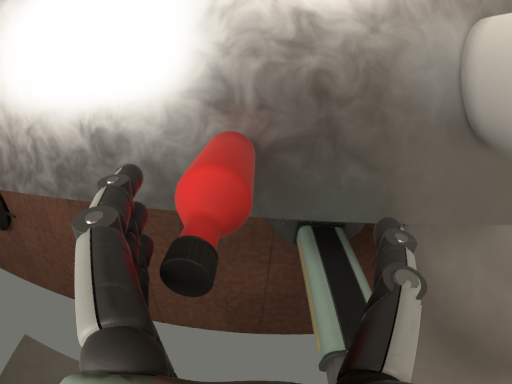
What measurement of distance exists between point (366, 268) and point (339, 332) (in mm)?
1167

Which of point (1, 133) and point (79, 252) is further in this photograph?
point (1, 133)

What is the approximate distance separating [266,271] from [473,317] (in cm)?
130.4

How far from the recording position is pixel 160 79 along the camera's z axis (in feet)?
0.979

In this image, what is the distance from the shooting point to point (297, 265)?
1596mm

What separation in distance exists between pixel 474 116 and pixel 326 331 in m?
0.651

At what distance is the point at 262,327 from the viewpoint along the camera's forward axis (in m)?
1.926

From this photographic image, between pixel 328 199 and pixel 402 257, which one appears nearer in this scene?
pixel 402 257

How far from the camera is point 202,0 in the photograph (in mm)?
251

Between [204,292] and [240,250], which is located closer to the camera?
[204,292]

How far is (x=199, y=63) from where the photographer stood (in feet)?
0.952

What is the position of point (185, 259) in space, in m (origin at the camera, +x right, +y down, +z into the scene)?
(-0.037, 0.035, 0.122)

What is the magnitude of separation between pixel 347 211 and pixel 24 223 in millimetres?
2581

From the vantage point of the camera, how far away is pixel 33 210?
1.475m

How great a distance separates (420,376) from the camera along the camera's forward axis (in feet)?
3.003

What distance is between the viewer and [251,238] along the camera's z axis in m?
1.503

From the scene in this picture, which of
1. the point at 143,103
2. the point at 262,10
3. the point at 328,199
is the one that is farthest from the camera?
the point at 328,199

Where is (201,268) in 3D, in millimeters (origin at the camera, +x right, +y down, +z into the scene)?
(-29, 40, 124)

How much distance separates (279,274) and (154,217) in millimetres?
919

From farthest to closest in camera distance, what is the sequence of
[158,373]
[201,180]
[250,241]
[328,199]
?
[250,241] > [328,199] > [201,180] > [158,373]

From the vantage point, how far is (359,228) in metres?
1.161

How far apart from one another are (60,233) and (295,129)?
2113 mm

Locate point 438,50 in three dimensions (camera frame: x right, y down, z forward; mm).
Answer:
(282, -219, 261)
